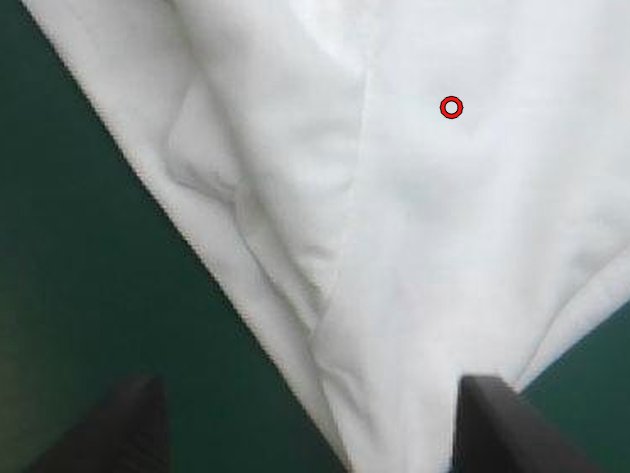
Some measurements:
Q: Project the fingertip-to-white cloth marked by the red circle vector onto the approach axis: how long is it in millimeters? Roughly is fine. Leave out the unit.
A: 142
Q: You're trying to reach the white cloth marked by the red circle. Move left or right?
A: right
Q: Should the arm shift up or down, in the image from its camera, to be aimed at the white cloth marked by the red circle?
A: up
